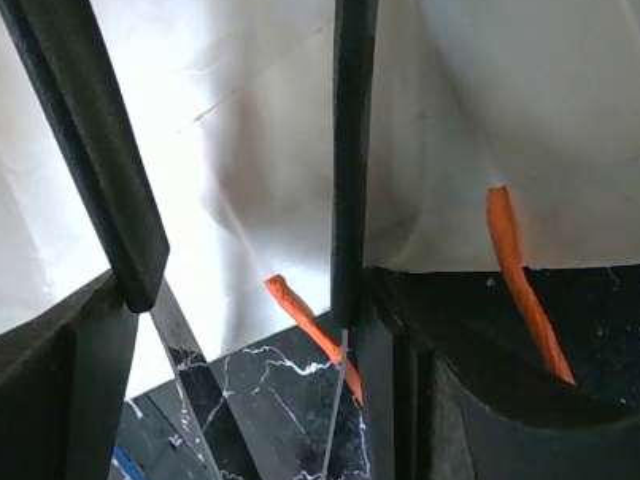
In terms of distance to the camera, which is greater: pixel 324,388 or pixel 362,72?
1) pixel 362,72 2) pixel 324,388
2)
I'm trying to tell which is farther from the camera, pixel 283,161 or pixel 572,232.
1) pixel 572,232 2) pixel 283,161
2)
depth of pixel 77,425
1) 201 millimeters 2) 51 millimeters 3) 102 millimeters
3)
Of pixel 628,153 and pixel 235,116, which has the smaller depth?
1) pixel 628,153 2) pixel 235,116
1)
